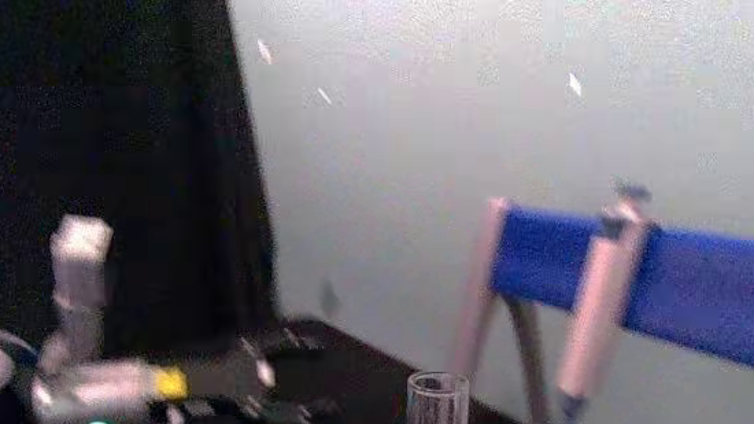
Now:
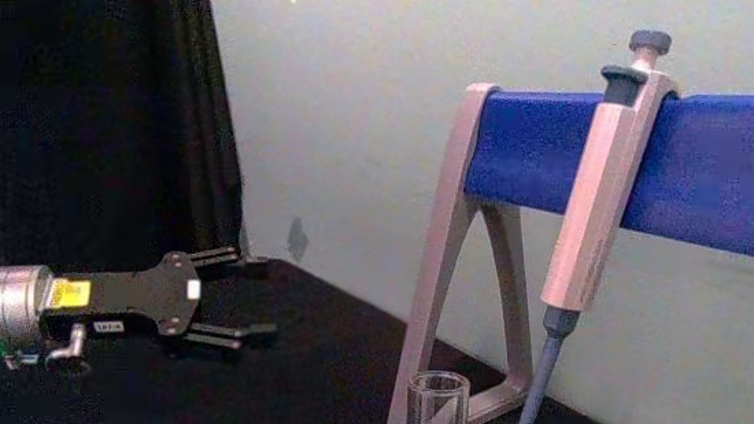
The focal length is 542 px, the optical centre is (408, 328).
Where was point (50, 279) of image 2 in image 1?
[152, 372]
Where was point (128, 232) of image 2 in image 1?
[175, 299]
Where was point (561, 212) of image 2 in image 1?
[570, 310]
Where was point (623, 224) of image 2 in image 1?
[621, 325]
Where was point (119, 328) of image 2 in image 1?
[210, 411]
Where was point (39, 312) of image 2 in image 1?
[148, 401]
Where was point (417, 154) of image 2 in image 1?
[442, 235]
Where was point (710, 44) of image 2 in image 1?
[686, 167]
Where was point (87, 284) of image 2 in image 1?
[183, 376]
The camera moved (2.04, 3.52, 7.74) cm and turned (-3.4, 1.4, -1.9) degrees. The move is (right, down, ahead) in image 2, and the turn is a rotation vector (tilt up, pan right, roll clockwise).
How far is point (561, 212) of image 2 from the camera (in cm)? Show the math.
In image 1: (570, 310)
Lens distortion: small
Corrected for the turn = (570, 310) rotated by (3.4, -1.4, 1.9) degrees = (557, 283)
Disparity in y = 283 - 212 = 71 px
Pixels from centre = 283 - 328 = -45 px
Depth = (focal length * move down - pixels from centre * move ahead) / disparity = (542 * 3.52 - (-45) * 7.74) / 71 = (1907.84 - (-348.3)) / 71 = 2256.14 / 71 = 31.8 cm
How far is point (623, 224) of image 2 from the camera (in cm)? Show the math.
In image 1: (621, 325)
Lens distortion: small
Corrected for the turn = (621, 325) rotated by (3.4, -1.4, 1.9) degrees = (607, 300)
Disparity in y = 300 - 224 = 76 px
Pixels from centre = 300 - 328 = -28 px
Depth = (focal length * move down - pixels from centre * move ahead) / disparity = (542 * 3.52 - (-28) * 7.74) / 76 = (1907.84 - (-216.72)) / 76 = 2124.56 / 76 = 28.0 cm
